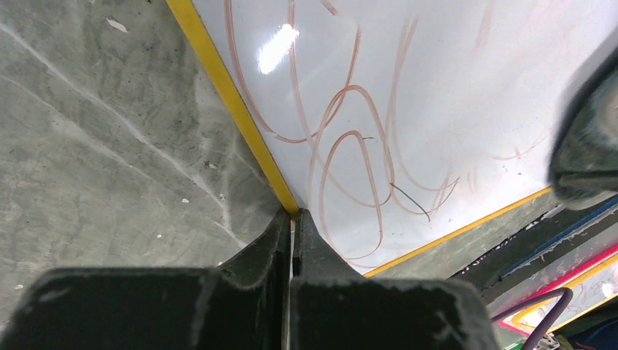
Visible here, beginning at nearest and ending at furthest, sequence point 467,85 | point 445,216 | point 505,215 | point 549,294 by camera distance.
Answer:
point 467,85 → point 445,216 → point 505,215 → point 549,294

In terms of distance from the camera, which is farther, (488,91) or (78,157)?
(488,91)

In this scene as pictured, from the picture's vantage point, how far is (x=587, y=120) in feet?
0.529

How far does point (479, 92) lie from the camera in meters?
0.137

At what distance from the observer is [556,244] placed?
0.294m

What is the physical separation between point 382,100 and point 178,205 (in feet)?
0.303

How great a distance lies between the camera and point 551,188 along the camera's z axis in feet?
0.722

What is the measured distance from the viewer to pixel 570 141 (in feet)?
0.574

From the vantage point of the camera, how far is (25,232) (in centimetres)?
11.4

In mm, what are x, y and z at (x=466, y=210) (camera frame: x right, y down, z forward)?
(102, 22, 202)

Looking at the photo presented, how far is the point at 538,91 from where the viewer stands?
0.149 meters

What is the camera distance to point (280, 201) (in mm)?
142

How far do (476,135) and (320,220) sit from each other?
89mm

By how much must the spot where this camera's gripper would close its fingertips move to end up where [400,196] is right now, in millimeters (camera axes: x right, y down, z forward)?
(56, -7, 20)

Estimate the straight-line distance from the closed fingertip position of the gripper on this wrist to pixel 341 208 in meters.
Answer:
0.025

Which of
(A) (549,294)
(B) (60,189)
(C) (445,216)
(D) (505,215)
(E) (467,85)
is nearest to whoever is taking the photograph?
(B) (60,189)

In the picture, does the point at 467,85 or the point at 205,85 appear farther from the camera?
the point at 467,85

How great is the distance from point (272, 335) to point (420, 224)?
0.506 feet

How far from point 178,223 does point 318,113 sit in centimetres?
7.6

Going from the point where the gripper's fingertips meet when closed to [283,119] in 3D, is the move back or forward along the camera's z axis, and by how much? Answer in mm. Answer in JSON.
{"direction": "back", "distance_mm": 34}

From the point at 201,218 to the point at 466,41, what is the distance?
0.420 feet

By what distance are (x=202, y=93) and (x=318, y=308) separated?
8.8 cm

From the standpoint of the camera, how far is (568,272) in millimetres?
383

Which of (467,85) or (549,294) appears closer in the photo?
(467,85)

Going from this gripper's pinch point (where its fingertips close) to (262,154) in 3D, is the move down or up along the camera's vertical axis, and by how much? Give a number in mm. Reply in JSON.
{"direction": "up", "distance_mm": 26}

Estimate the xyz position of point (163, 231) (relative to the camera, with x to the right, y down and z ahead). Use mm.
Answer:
(-62, 23, 135)

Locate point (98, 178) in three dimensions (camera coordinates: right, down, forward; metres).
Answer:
(-0.073, 0.000, 0.109)
